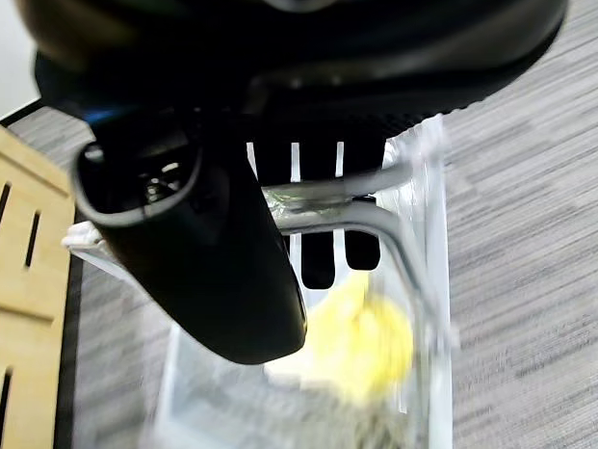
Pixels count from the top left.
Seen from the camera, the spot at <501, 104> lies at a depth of 81.4 cm.
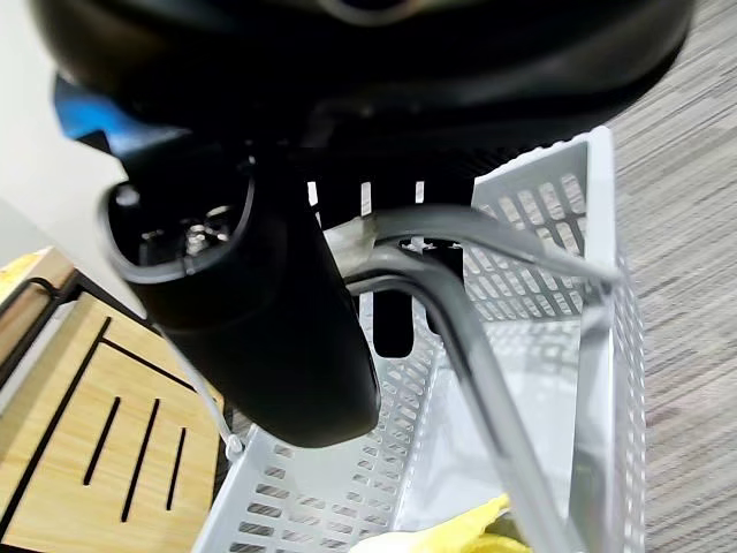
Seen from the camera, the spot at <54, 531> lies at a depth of 53.3 cm.
